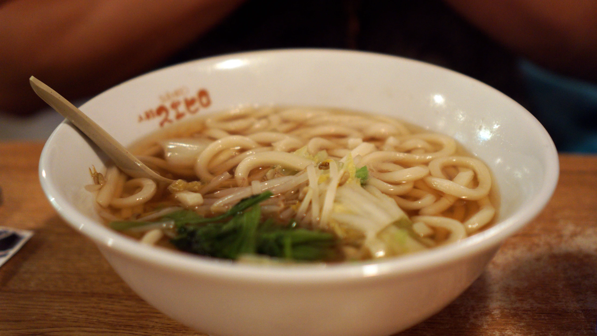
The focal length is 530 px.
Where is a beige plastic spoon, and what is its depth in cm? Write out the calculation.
Position in the image: (95, 133)
Endpoints: (29, 79), (171, 182)
Size in the image = sqrt((171 - 29)**2 + (182 - 79)**2) = 175 px
Real size ~ 8.8 cm
Depth = focal length * real size / size in the image = 530 * 8.8 / 175 = 26.7 cm
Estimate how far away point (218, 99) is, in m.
0.353
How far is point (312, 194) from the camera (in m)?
0.253
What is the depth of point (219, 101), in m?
0.354
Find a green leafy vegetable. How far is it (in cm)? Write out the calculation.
Position in the image: (249, 234)
Endpoints: (164, 216), (335, 244)
Size in the image = sqrt((335 - 164)**2 + (244 - 216)**2) = 173 px
Real size ~ 7.5 cm
Depth = focal length * real size / size in the image = 530 * 7.5 / 173 = 23.0 cm
